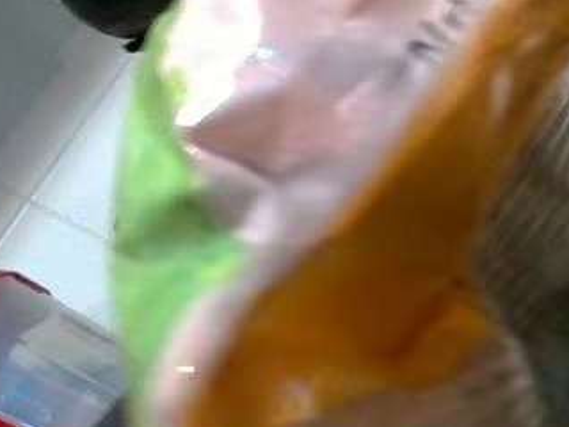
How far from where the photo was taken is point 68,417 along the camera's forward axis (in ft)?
1.445

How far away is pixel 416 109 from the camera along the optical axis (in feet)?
0.153

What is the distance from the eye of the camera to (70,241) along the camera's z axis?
0.674m

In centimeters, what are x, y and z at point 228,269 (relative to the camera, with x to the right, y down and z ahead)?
(-0.4, 0.4, 5.1)

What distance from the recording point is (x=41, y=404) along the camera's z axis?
440 mm

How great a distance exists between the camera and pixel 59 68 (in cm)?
71.8

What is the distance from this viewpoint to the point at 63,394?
44.8cm

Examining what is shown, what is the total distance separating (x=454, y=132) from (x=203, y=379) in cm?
2.5

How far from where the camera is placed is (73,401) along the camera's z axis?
0.448 m

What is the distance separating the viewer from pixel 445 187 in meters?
0.051

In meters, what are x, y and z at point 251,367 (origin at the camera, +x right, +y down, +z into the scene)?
(-0.002, 0.011, 0.052)

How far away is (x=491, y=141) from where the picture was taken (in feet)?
0.170

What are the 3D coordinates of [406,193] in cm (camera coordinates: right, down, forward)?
(0.8, -0.1, 5.0)
